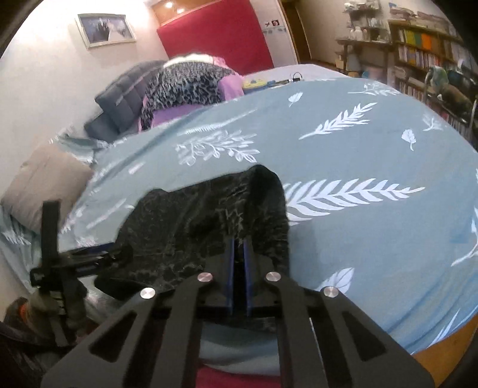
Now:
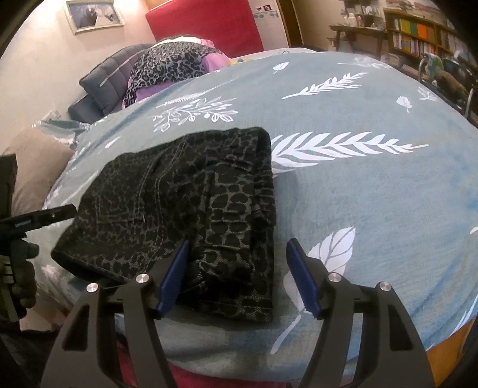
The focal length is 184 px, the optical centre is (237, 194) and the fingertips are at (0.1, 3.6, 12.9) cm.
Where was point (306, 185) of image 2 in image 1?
[320, 233]
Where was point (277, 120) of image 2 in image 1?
[295, 164]
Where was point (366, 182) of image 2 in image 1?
[367, 229]
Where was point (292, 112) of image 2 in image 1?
[308, 155]
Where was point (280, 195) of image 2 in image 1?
[301, 241]
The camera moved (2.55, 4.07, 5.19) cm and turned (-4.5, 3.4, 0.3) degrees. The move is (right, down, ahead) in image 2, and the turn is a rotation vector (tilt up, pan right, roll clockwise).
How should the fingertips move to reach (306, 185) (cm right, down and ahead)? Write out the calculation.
In image 1: (320, 233)
Lens distortion: too large to triangulate
Depth by eye ≈ 17.1 cm
Right of the camera ≈ 6.8 cm
Down from the camera ≈ -0.9 cm
Offset = (right, down, depth) − fingertips = (6.8, -0.9, 17.1) − (0.1, 3.6, 12.9) = (6.7, -4.5, 4.2) cm
Between the fingers? no
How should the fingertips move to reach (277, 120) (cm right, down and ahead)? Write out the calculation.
In image 1: (295, 164)
Lens distortion: too large to triangulate
Depth by eye ≈ 29.0 cm
Right of the camera ≈ 6.8 cm
Down from the camera ≈ -12.8 cm
Offset = (right, down, depth) − fingertips = (6.8, -12.8, 29.0) − (0.1, 3.6, 12.9) = (6.7, -16.4, 16.1) cm
Between the fingers? no
